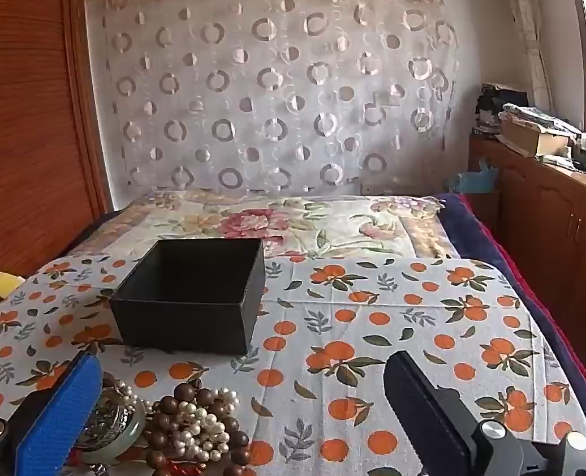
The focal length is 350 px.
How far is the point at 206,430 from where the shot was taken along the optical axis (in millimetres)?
204

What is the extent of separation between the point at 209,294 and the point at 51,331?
196mm

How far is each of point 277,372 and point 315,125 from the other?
1.993 meters

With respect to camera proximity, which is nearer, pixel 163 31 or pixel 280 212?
pixel 280 212

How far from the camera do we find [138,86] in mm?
1993

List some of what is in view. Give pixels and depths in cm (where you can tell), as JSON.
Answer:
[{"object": "orange-print tabletop", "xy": [358, 385], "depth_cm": 26.1}, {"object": "open black box", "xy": [196, 296]}]

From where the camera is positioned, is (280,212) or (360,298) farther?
(280,212)

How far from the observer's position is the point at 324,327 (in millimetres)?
331

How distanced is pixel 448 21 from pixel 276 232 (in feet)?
5.922

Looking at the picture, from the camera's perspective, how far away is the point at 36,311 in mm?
351

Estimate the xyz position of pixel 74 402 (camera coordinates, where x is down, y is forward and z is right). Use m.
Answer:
(0.047, 0.077, -0.061)

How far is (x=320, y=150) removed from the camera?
215.6cm

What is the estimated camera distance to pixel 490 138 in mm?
1835

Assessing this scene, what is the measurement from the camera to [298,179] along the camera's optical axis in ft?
7.342

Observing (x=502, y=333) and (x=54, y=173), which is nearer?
(x=502, y=333)

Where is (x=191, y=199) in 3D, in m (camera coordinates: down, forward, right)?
(-0.173, 1.487, -0.444)

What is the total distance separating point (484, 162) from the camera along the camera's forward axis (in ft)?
6.118

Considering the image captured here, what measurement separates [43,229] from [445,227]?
146.2cm
